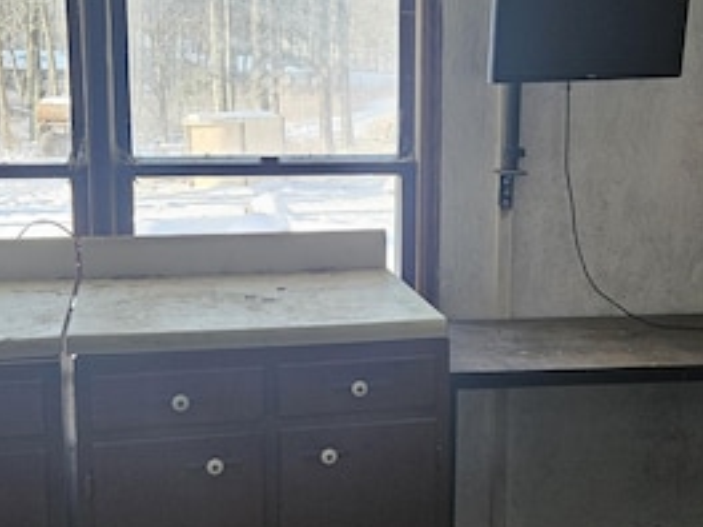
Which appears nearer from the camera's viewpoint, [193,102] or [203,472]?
[203,472]

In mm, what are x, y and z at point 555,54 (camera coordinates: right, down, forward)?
(548, -561, 2774)

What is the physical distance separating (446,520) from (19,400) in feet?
3.27

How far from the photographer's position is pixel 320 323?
2375 millimetres

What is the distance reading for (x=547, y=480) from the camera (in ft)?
10.6

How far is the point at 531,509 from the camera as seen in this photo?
3234 millimetres

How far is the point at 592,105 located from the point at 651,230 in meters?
0.43

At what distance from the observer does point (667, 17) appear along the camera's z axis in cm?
286

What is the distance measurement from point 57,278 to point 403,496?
3.54 ft

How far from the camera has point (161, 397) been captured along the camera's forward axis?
2.32 m

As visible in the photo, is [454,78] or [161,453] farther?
[454,78]

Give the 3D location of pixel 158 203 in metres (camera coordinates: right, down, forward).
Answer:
(-0.53, -0.17, 2.97)

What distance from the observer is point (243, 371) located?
7.71ft

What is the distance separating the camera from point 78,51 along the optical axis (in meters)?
2.84

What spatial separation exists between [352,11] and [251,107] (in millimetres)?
394

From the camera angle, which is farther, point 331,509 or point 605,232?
point 605,232

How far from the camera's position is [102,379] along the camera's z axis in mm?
2284

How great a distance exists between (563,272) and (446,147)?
20.8 inches

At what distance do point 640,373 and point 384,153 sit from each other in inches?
38.0

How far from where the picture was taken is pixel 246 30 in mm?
2899

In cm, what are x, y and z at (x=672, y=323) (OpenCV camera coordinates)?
(97, 18, 312)
